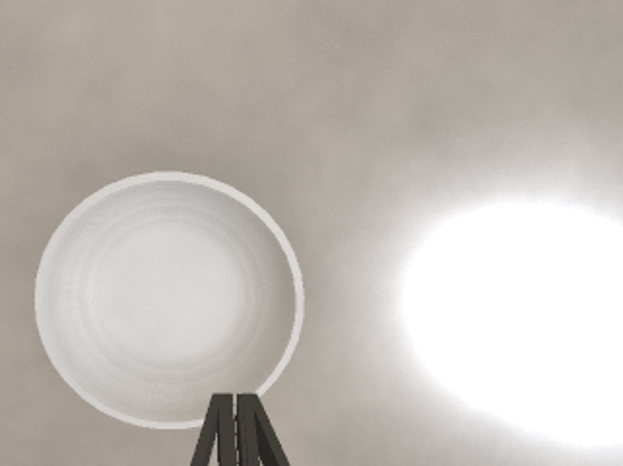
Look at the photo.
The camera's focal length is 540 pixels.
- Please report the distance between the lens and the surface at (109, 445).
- 21.9 cm
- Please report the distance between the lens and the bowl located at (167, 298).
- 21.0 cm
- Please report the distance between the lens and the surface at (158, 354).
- 21.3 cm
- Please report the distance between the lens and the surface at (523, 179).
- 23.9 cm
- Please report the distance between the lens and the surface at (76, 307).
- 19.7 cm
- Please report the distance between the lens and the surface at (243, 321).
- 21.7 cm
